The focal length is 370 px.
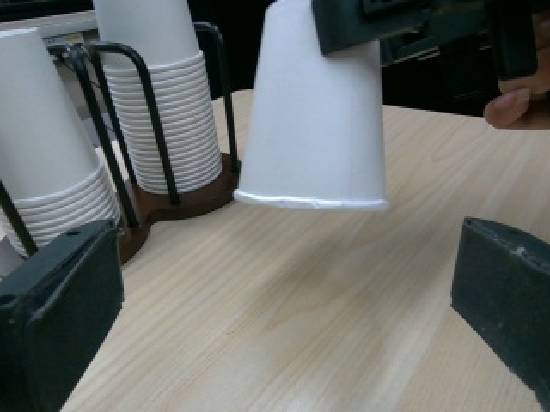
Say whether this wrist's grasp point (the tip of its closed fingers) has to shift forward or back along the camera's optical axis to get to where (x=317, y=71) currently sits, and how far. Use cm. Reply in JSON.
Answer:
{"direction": "forward", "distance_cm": 4.2}

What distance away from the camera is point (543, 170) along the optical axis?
0.315m

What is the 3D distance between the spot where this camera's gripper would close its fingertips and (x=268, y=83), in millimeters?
82

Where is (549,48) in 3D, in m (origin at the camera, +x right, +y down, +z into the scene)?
(0.117, -0.067, 0.164)

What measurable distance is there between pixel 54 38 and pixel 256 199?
1.602m

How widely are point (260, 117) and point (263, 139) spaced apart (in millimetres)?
11

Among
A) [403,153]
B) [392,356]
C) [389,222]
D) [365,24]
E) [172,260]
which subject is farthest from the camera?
[403,153]

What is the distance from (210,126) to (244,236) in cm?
9.5

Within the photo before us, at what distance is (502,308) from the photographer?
0.259ft

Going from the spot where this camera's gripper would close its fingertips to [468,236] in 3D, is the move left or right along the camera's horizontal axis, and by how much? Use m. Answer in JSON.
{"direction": "right", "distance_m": 0.041}

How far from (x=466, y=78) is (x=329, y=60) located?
0.093 meters

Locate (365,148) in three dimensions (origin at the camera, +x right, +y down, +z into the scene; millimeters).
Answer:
(39, -25, 162)

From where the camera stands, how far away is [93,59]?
10.26 inches

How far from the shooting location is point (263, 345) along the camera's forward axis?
18.4cm

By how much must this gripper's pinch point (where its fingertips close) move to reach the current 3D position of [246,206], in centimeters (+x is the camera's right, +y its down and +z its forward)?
(-2.7, -0.7, 18.3)

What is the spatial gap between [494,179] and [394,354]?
200mm

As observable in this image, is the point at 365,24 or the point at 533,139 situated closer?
the point at 365,24

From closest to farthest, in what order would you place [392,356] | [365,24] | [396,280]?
1. [365,24]
2. [392,356]
3. [396,280]

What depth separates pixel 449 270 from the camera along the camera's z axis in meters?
0.221

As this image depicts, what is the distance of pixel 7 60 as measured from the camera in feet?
0.616

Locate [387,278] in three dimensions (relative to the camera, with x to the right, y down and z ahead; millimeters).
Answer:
(65, 42, 219)

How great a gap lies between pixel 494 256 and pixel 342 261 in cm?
15.6

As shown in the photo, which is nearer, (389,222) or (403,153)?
(389,222)

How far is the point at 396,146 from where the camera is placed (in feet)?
1.229

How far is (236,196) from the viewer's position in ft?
0.589

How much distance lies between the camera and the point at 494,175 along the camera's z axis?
31.3 cm

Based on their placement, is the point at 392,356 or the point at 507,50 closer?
the point at 507,50
